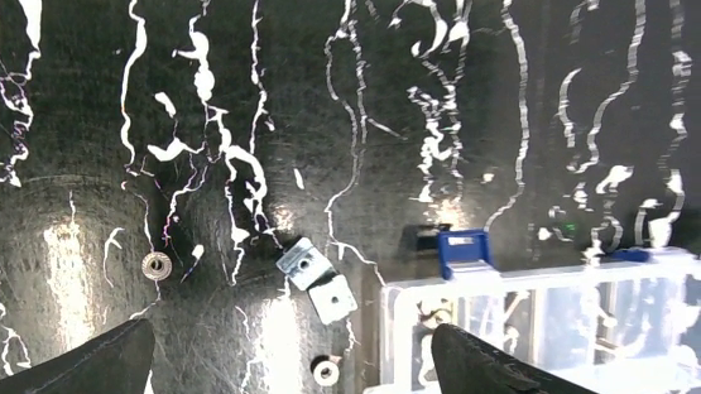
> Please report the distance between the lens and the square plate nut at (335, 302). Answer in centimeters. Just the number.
24.6
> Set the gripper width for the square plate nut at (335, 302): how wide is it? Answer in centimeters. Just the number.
2.0
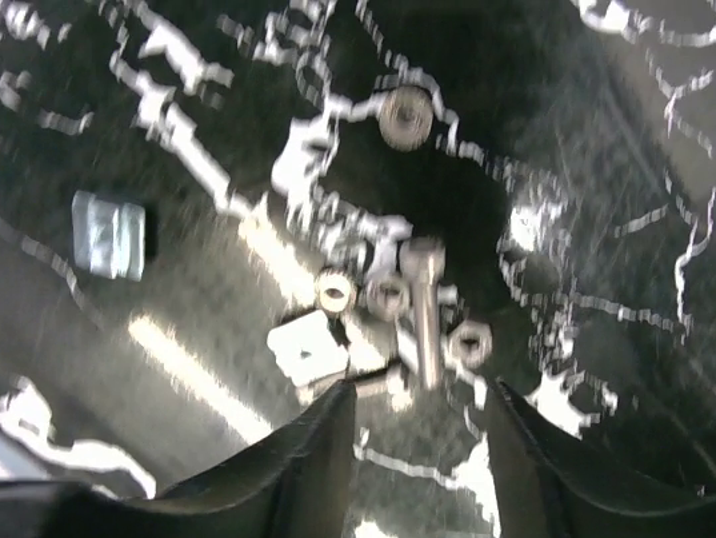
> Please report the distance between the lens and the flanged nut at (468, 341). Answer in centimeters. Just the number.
17.1
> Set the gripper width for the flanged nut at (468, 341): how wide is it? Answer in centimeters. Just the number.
1.6
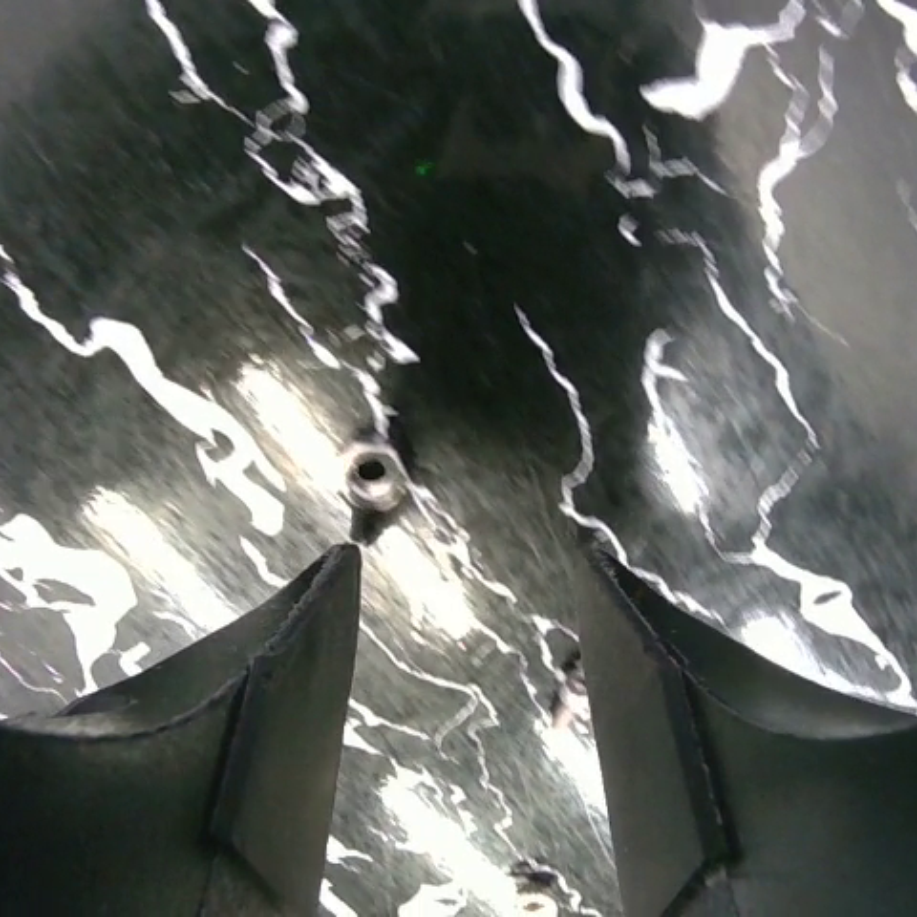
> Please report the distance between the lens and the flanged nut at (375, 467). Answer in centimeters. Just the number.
14.9
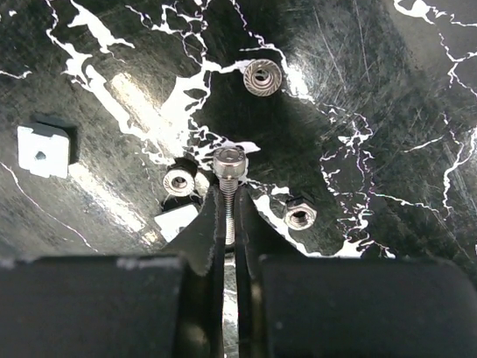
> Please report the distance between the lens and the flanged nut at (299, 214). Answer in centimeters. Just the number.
15.6
